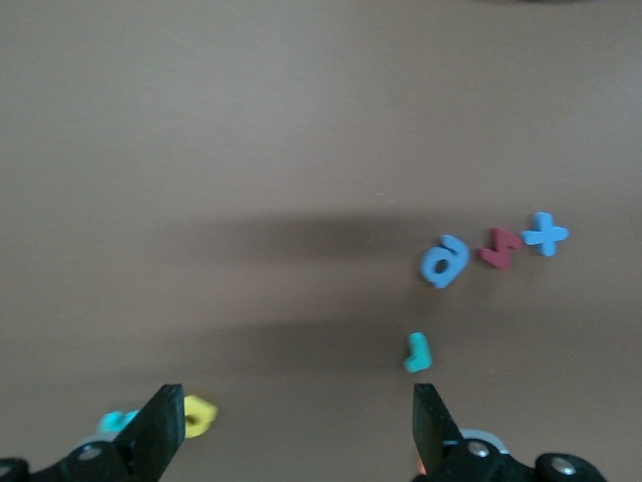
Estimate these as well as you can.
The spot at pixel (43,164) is 0.0 centimetres above the table.
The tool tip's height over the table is 10.5 centimetres.
